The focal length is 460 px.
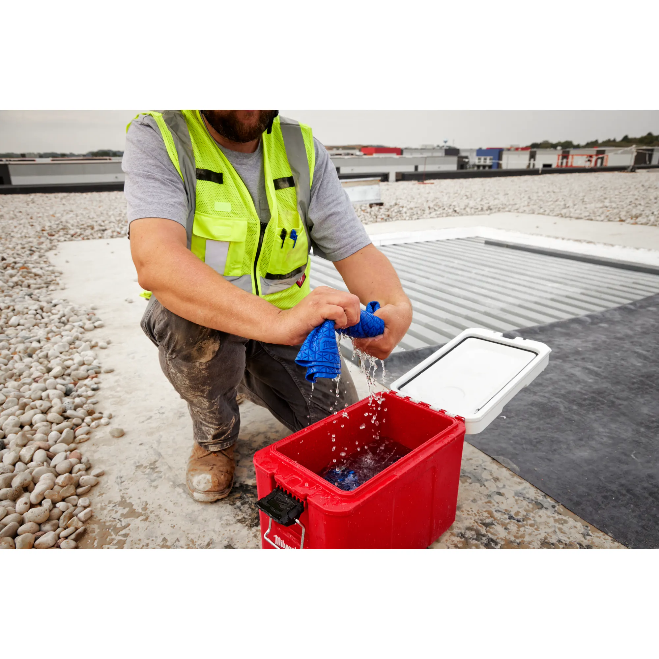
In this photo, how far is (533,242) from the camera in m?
4.52

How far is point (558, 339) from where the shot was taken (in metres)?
2.26

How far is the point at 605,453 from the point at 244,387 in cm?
119

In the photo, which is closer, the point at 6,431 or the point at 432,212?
the point at 6,431

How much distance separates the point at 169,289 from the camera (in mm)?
1051

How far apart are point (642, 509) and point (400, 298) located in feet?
2.78

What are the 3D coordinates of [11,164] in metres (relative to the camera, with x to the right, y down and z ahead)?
(-6.88, -3.57, 9.85)

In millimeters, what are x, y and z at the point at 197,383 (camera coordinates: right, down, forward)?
(-376, 154, 1297)

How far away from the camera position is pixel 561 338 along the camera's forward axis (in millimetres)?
2270

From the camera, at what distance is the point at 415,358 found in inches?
83.6

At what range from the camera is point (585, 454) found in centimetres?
142

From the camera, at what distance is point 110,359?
2.20m

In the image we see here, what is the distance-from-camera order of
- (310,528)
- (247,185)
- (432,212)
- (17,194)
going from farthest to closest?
(17,194), (432,212), (247,185), (310,528)

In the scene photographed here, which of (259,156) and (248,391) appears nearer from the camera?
(259,156)

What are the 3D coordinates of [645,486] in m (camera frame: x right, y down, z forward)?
(0.88, 0.44, 1.28)

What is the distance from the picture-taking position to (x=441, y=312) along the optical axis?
8.72ft

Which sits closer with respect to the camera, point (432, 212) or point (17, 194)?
point (432, 212)

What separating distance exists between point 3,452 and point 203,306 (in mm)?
998

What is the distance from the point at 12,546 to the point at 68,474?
9.4 inches

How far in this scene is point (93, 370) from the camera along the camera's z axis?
2.05 metres

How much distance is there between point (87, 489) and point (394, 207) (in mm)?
7013

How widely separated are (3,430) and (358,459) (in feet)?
4.19

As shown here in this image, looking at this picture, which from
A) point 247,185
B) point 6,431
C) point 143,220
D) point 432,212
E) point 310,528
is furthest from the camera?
point 432,212
